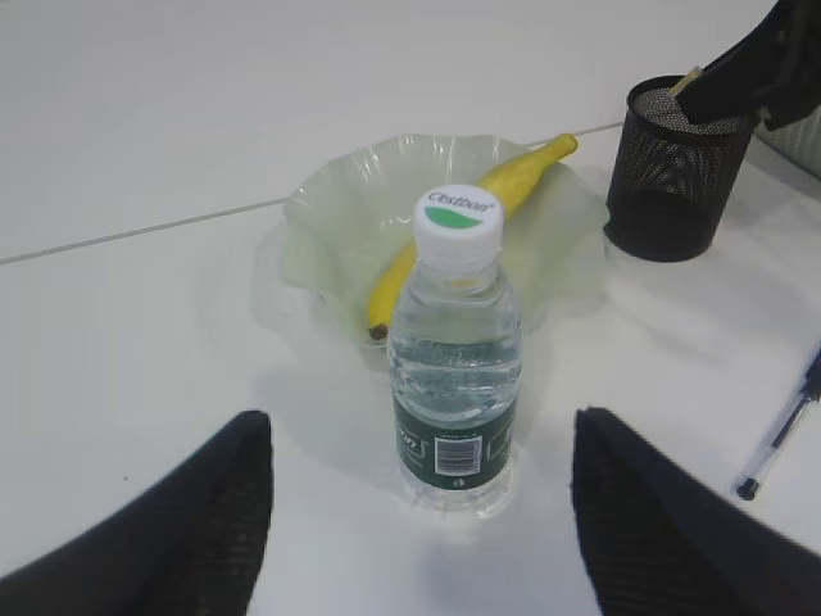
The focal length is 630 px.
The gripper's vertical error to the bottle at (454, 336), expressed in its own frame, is 3.3 cm down.
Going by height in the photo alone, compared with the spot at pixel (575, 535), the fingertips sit higher.
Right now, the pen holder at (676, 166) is 34.9 cm from the gripper tips.
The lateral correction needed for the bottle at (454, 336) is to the right.
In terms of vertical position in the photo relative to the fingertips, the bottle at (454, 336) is further up.
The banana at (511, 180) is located 34.5 cm from the end effector's fingertips.
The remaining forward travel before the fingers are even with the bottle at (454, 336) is 12.1 cm.
